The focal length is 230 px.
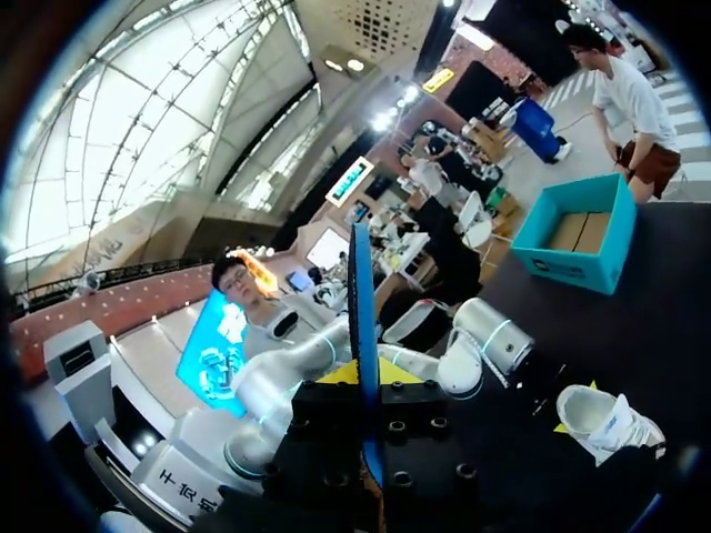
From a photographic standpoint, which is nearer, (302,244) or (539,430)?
(539,430)

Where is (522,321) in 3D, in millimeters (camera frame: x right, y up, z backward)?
(466, -149, -600)

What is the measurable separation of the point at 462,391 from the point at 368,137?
290.18 inches

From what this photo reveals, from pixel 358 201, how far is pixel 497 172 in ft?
14.017

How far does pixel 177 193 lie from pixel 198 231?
1250 millimetres

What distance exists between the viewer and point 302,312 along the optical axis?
107.1 centimetres

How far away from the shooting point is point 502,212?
8.318 ft

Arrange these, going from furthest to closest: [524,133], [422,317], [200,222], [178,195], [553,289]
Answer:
[200,222]
[178,195]
[524,133]
[422,317]
[553,289]

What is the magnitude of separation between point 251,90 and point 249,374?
5166mm

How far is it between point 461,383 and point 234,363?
1462 mm

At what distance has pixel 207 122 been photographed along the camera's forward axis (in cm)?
276.4

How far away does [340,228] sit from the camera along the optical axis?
274.08 inches

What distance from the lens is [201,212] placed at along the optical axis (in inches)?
158.44

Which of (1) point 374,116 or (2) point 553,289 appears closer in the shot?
(2) point 553,289

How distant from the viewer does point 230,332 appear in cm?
127.0

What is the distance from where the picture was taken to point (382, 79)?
4.724 metres

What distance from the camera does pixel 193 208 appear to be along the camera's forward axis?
3.730 meters

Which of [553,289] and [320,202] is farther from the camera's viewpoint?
[320,202]

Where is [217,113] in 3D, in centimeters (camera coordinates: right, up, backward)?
(-282.3, 292.7, -283.7)

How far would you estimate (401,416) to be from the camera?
0.071m

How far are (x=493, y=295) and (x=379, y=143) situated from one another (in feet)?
22.220

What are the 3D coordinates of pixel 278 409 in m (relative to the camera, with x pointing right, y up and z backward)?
(-0.144, -0.212, -0.299)

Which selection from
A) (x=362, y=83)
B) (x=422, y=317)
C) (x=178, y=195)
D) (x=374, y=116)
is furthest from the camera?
(x=374, y=116)
